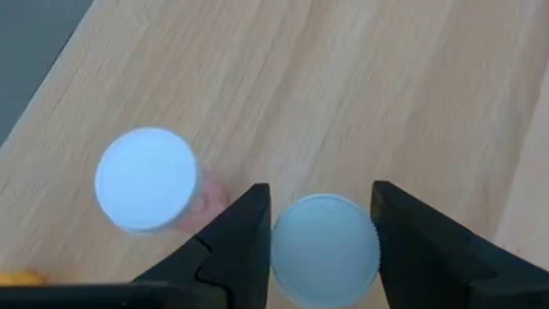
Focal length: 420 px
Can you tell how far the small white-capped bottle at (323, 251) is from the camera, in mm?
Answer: ~94 millimeters
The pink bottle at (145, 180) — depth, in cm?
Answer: ~10.9 centimeters
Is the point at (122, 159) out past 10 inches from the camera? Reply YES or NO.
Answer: NO
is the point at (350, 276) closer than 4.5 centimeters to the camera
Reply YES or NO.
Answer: NO
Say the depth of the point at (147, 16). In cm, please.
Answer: ~18.0 centimeters
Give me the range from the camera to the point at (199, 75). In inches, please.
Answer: ~6.8 inches
